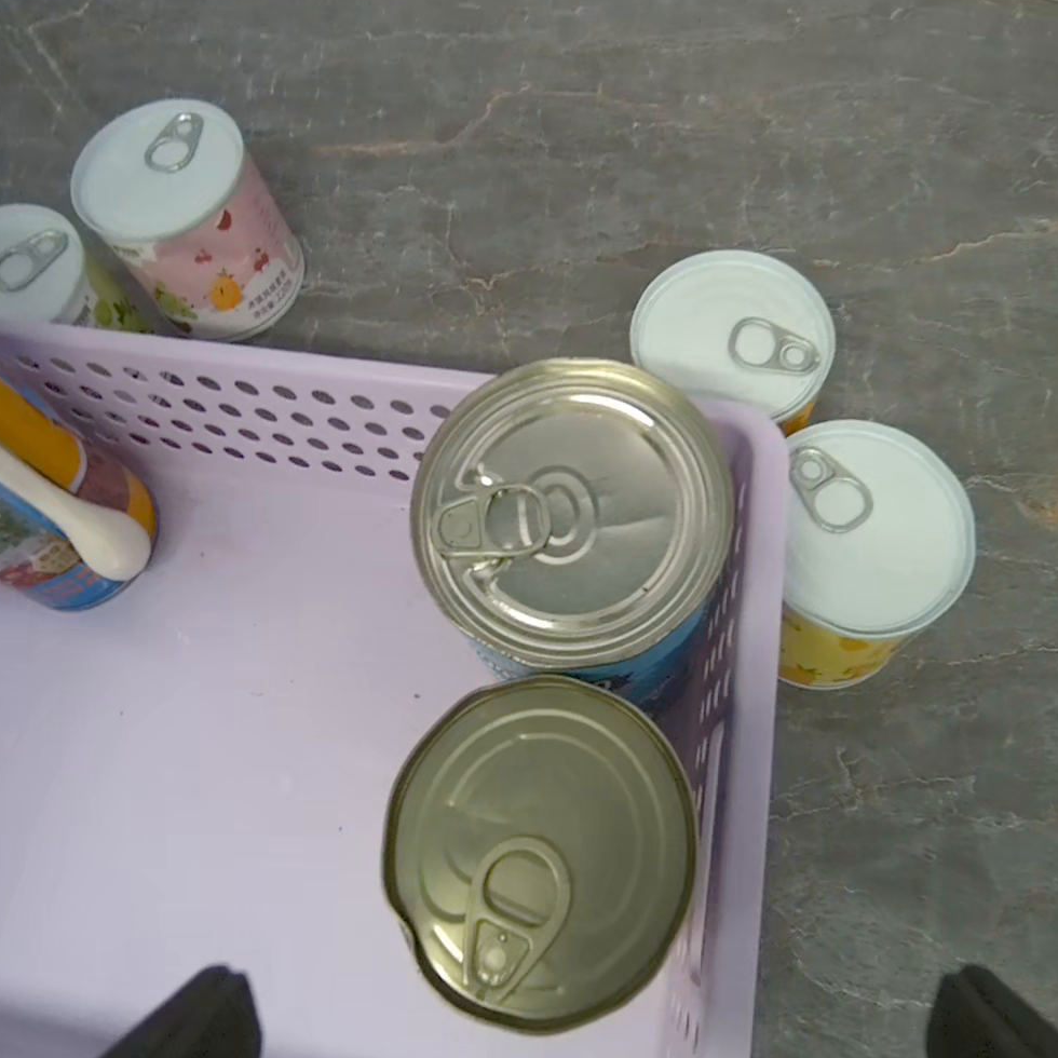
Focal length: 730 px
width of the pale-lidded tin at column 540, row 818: 7.3 cm.
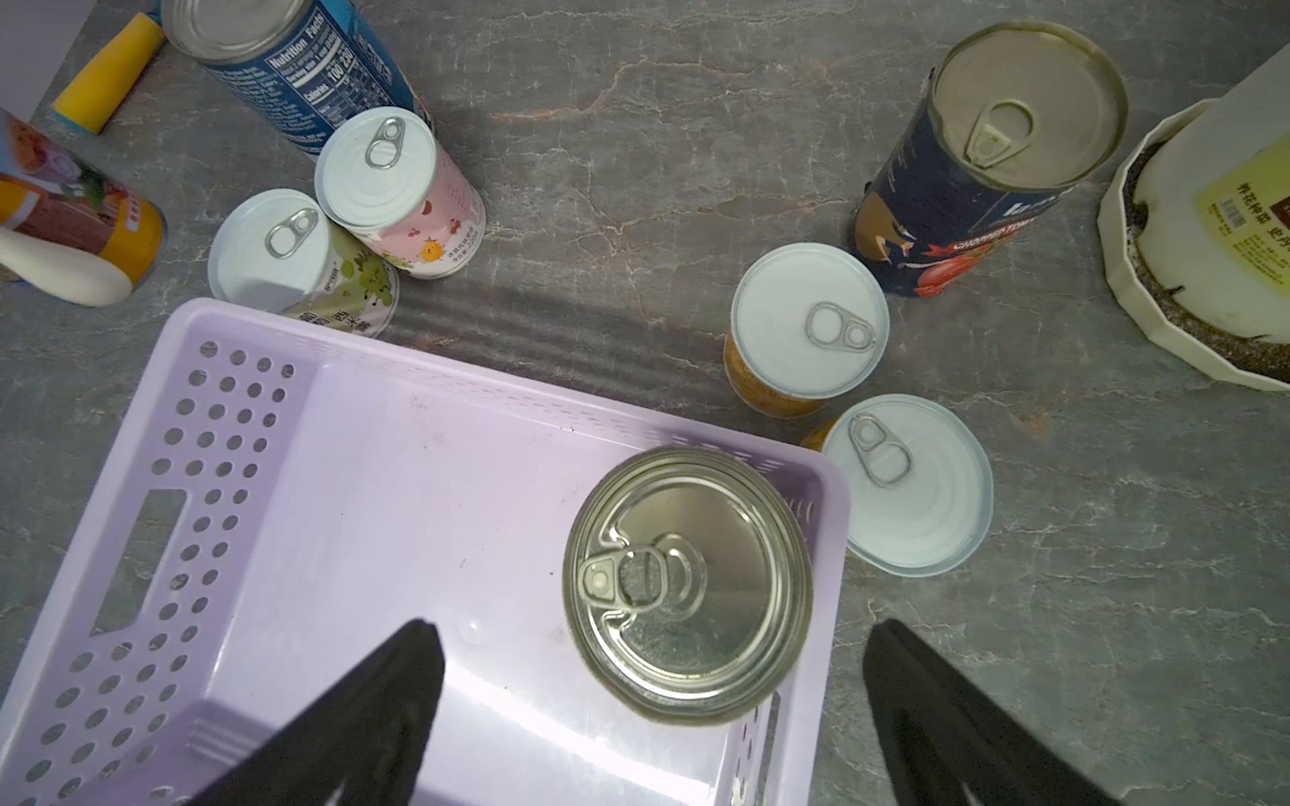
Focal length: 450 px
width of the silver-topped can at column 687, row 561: 8.4 cm.
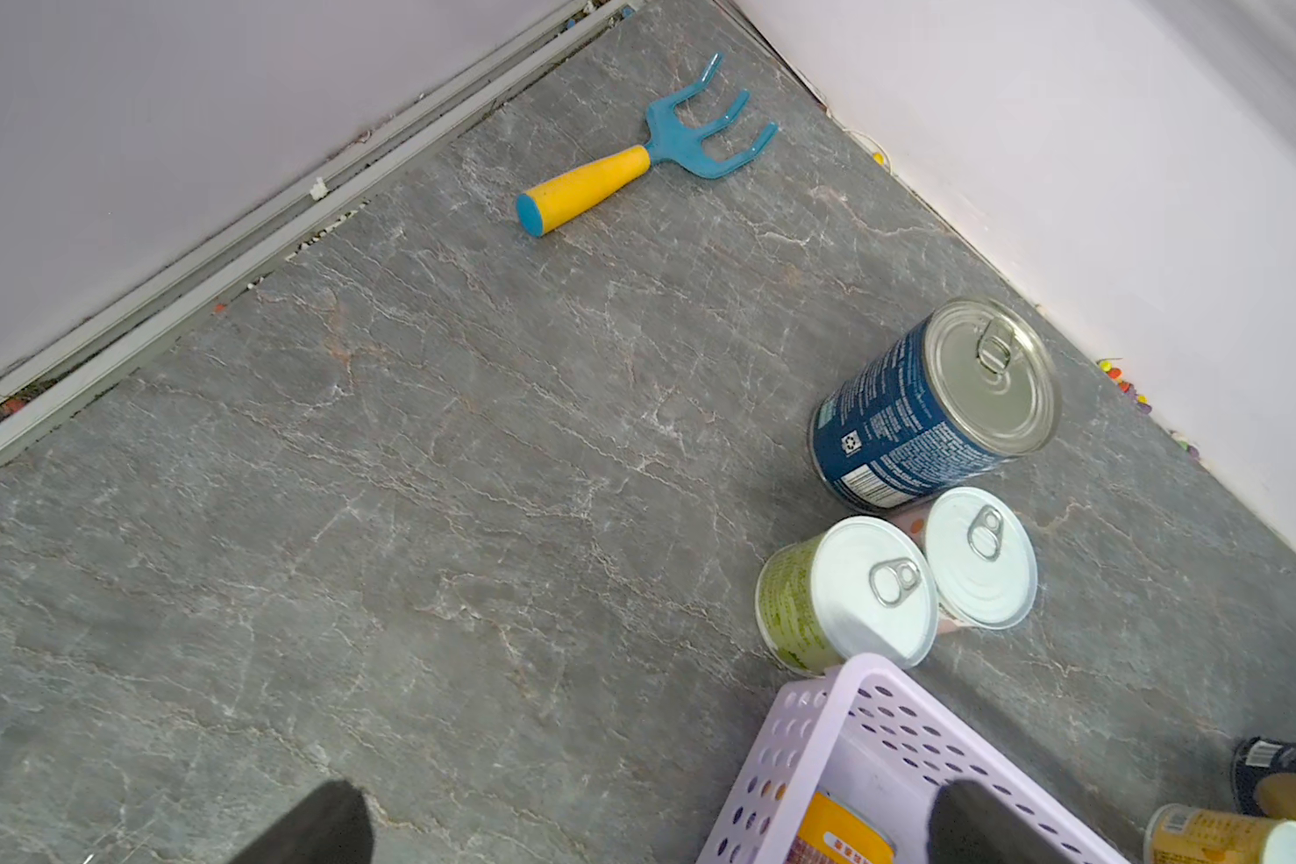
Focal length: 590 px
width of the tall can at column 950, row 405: 7.6 cm.
